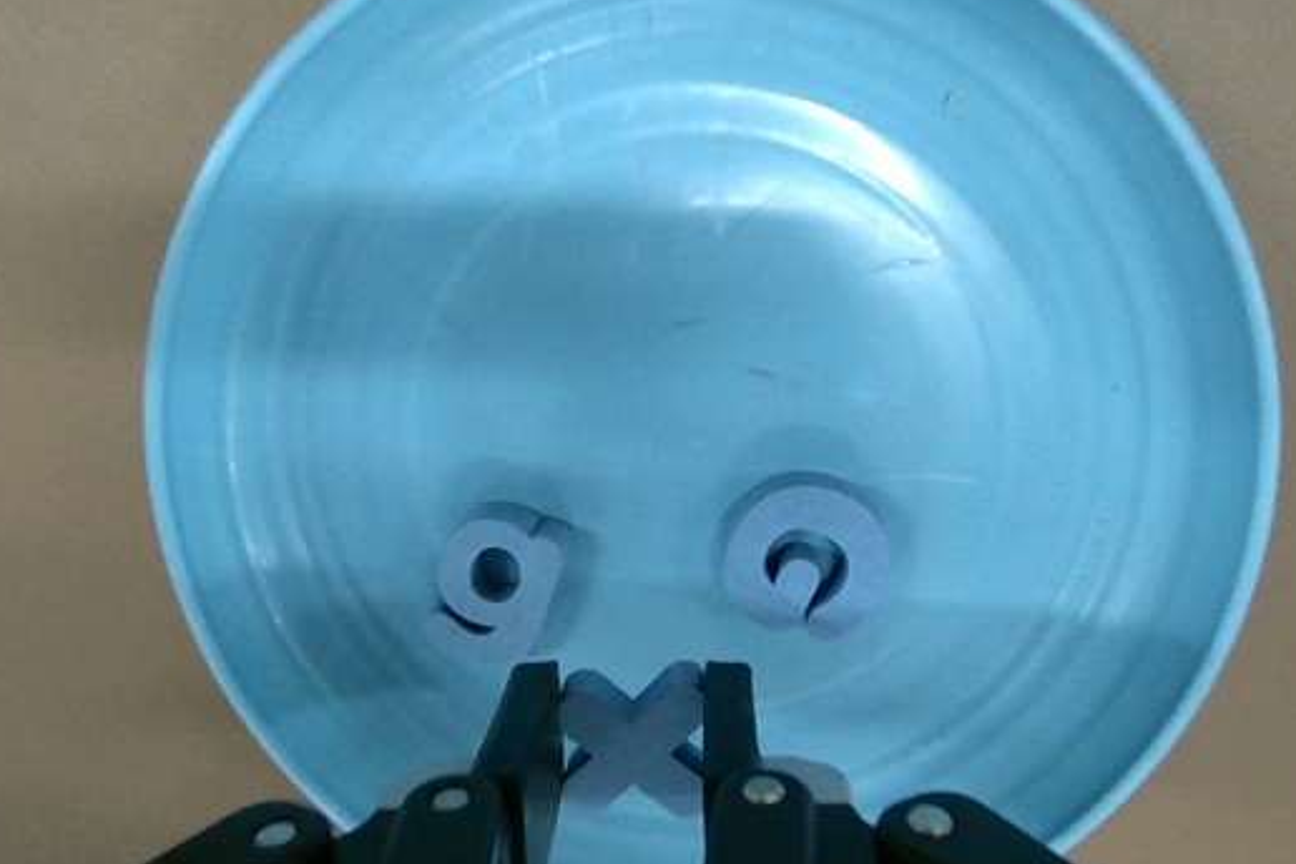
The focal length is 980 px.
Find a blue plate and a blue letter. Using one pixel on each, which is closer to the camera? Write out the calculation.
Blue plate: pixel (714, 86), depth ≈ 17.5 cm
Blue letter: pixel (626, 739), depth ≈ 15.3 cm
Comparison: 15.3 < 17.5
Answer: blue letter
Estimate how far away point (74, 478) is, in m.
0.201
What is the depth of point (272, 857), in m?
0.104
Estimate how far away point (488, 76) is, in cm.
17.3
